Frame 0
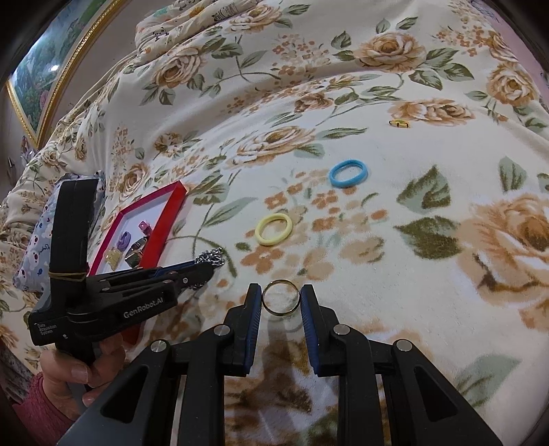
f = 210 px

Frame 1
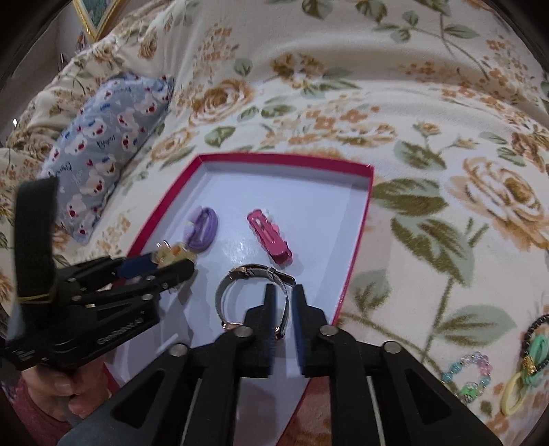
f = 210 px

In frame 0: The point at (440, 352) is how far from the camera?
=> Roughly 0.077 m
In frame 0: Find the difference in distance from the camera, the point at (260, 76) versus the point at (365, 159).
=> Roughly 0.215 m
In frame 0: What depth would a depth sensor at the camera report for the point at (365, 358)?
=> Roughly 0.060 m
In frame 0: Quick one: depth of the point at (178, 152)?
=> Roughly 0.538 m
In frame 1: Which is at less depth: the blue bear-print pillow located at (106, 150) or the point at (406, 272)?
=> The point at (406, 272)
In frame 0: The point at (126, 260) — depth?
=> Roughly 0.267 m
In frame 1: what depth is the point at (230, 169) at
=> Roughly 0.244 m
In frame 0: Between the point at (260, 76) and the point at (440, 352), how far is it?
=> Roughly 0.604 m
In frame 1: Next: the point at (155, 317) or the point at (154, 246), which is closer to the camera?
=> The point at (155, 317)
